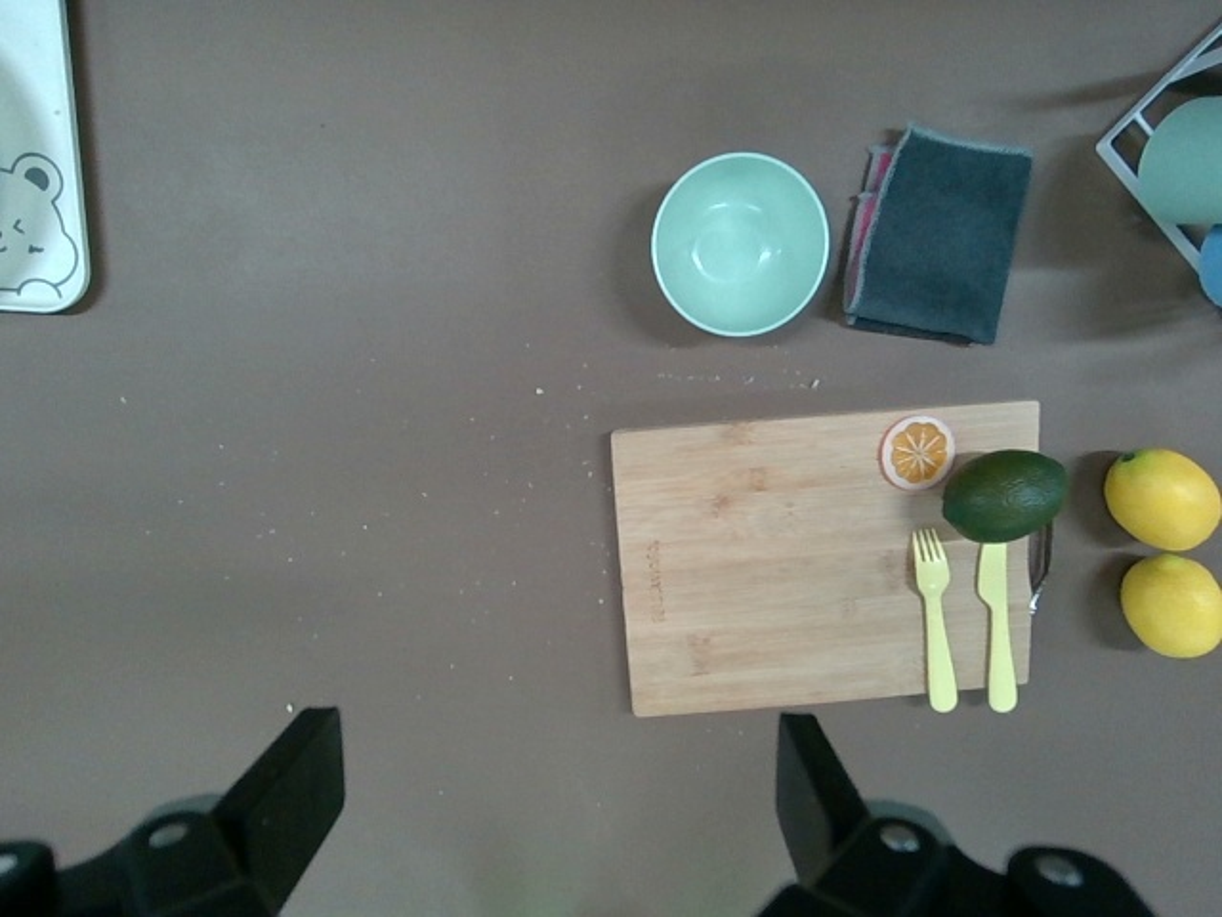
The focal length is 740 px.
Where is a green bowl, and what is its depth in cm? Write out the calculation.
Location: (739, 228)
Edges: (739, 153), (739, 335)
Apparent size = 335 - 153 = 182 px
Real size ~ 12.2 cm
Distance = focal length * real size / apparent size = 740 * 12.2 / 182 = 49.6 cm
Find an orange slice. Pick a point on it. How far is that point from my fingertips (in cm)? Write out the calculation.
Where the fingertips would meet: at (567, 730), depth ~ 16.4 cm
Orange slice: at (919, 447), depth ~ 55.8 cm
Forward = object depth - fingertip depth = 55.8 - 16.4 = 39.4 cm
Right of the fingertips ~ 24.1 cm
Down from the fingertips ~ -7.0 cm
Straight-line distance = sqrt(forward**2 + right**2 + down**2) = sqrt(39.4**2 + 24.1**2 + (-7.0)**2) = 46.7 cm
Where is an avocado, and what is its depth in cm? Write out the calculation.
Location: (1003, 495)
Edges: (1005, 449), (1005, 541)
Apparent size = 541 - 449 = 92 px
Real size ~ 6.5 cm
Distance = focal length * real size / apparent size = 740 * 6.5 / 92 = 52.3 cm
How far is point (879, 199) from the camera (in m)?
0.527
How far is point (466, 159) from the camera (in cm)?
53.3
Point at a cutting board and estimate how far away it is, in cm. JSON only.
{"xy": [766, 530], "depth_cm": 57.4}
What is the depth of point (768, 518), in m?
0.572
